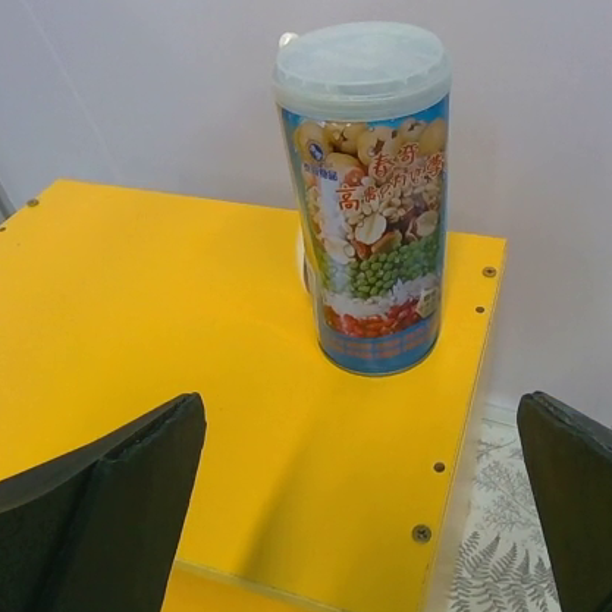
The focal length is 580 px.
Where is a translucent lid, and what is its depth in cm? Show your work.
Position in the image: (354, 69)
Endpoints: (275, 71), (449, 71)
Span in the image = 449 - 275 = 174 px
Real span ≈ 6.1 cm
Distance = focal length × real span / span in the image = 580 × 6.1 / 174 = 20.3 cm
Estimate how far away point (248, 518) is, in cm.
23.7
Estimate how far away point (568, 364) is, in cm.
61.6
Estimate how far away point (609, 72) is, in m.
0.405
